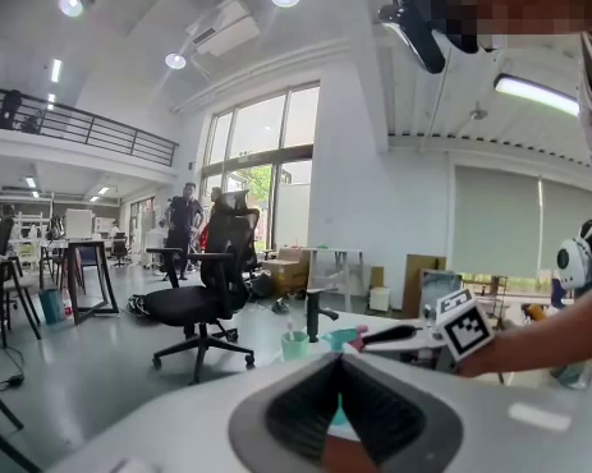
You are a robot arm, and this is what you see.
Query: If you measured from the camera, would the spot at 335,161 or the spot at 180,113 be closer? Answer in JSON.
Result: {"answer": "spot at 335,161"}
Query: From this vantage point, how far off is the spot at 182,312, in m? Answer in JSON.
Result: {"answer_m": 0.87}
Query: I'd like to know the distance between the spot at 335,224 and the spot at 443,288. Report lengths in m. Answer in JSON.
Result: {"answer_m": 1.94}
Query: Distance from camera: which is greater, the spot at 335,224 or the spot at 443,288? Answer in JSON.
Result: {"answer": "spot at 335,224"}
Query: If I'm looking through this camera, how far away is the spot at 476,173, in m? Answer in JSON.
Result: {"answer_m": 2.29}
